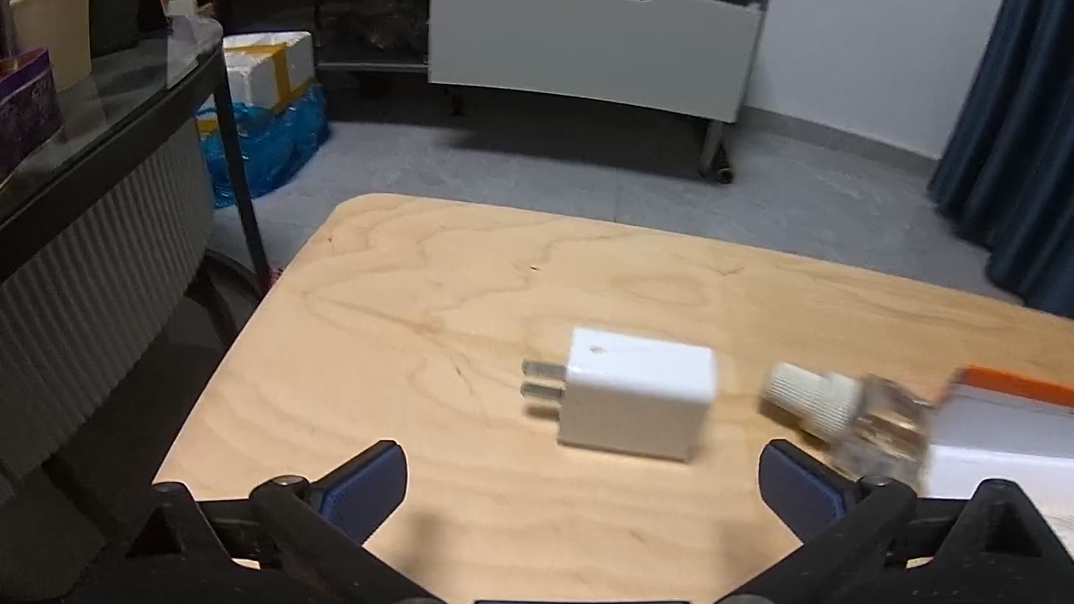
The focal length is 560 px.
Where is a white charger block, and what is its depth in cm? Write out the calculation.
Position in the image: (643, 396)
Opposite edges: (565, 385), (710, 405)
Apparent span = √((710 - 565)² + (405 - 385)²) = 146 px
Real span ≈ 4.2 cm
Distance from the camera = focal length × real span / apparent span = 560 × 4.2 / 146 = 16.1 cm
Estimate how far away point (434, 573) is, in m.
0.14
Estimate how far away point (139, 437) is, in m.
0.45
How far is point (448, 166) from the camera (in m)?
0.92
